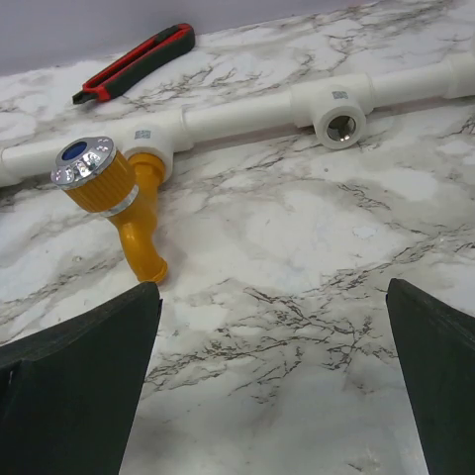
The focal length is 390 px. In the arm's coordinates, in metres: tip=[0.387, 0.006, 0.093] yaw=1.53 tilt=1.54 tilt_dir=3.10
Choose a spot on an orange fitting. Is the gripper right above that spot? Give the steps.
Orange fitting: at (127, 203)
Where the gripper would land: (295, 365)
Offset right in the image ~ -0.089 m
Offset up in the image ~ 0.078 m
Image right, in the arm's axes = (cos(yaw), sin(yaw)) = (cos(1.53), sin(1.53)) = (0.041, 0.999)
Image up, in the arm's axes = (-sin(yaw), cos(yaw)) = (-0.999, 0.041)
Move = offset right * image right + offset up * image up = -0.089 * (0.041, 0.999) + 0.078 * (-0.999, 0.041) = (-0.082, -0.086) m
New position = tip + move = (0.387, 0.006) + (-0.082, -0.086) = (0.305, -0.080) m
Length of the move = sqrt((-0.082)**2 + (-0.086)**2) = 0.119 m
Lined up (within 0.02 m)? 0.119 >= 0.02, so no
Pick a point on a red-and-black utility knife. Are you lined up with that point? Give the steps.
Red-and-black utility knife: at (135, 61)
Where the gripper would land: (295, 365)
Offset right in the image ~ -0.156 m
Offset up in the image ~ 0.316 m
Image right, in the arm's axes = (cos(yaw), sin(yaw)) = (cos(1.53), sin(1.53)) = (0.041, 0.999)
Image up, in the arm's axes = (-sin(yaw), cos(yaw)) = (-0.999, 0.041)
Move = offset right * image right + offset up * image up = -0.156 * (0.041, 0.999) + 0.316 * (-0.999, 0.041) = (-0.322, -0.143) m
New position = tip + move = (0.387, 0.006) + (-0.322, -0.143) = (0.065, -0.137) m
Length of the move = sqrt((-0.322)**2 + (-0.143)**2) = 0.352 m
Lined up (within 0.02 m)? 0.352 >= 0.02, so no
